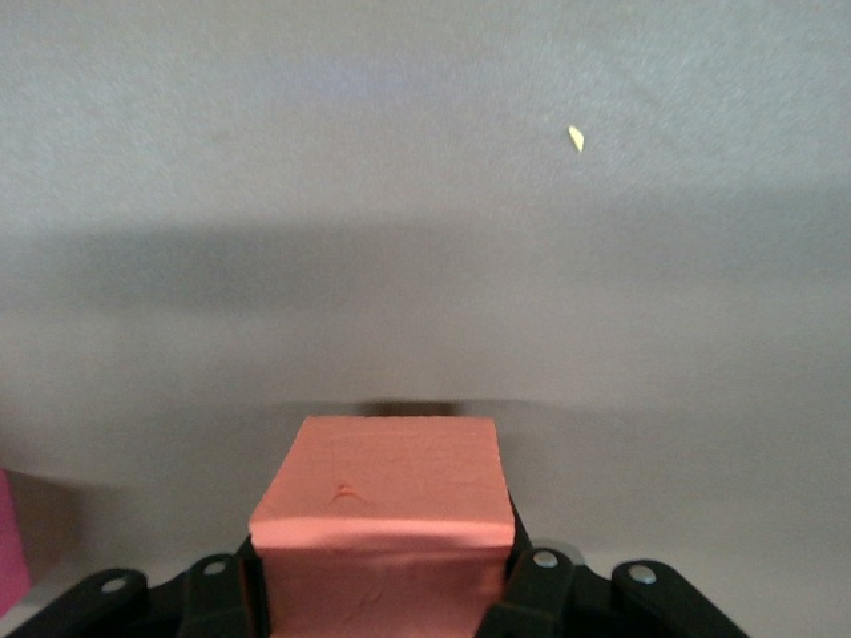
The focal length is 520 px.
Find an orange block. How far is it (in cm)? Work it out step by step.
Location: (382, 524)
Endpoints: (250, 527), (513, 527)
Size in the image = 513 - 250 = 263 px
Real size: about 6.0 cm
Depth = focal length * real size / size in the image = 520 * 6.0 / 263 = 11.9 cm
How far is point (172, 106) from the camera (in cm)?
16.8
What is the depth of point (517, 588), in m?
0.102
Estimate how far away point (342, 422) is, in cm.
16.5
